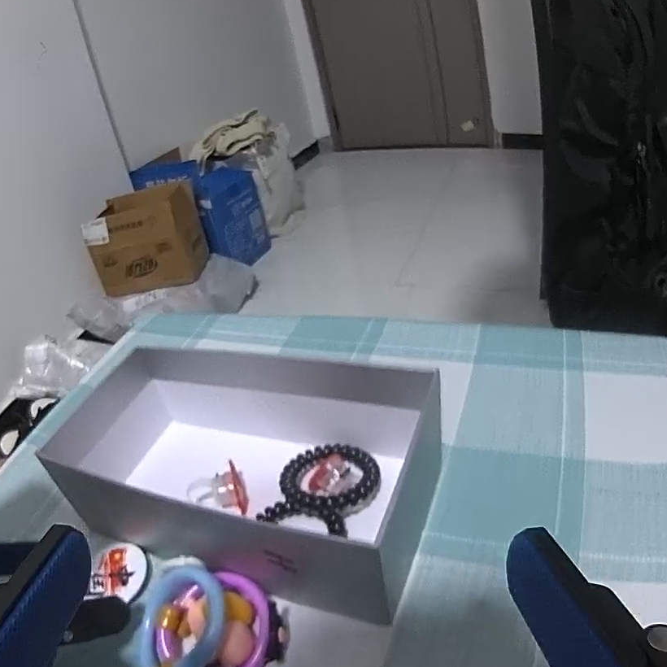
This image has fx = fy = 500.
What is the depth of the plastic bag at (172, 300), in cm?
130.9
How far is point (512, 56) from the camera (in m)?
1.766
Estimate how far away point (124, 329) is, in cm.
117.5
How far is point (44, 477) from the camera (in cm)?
30.6
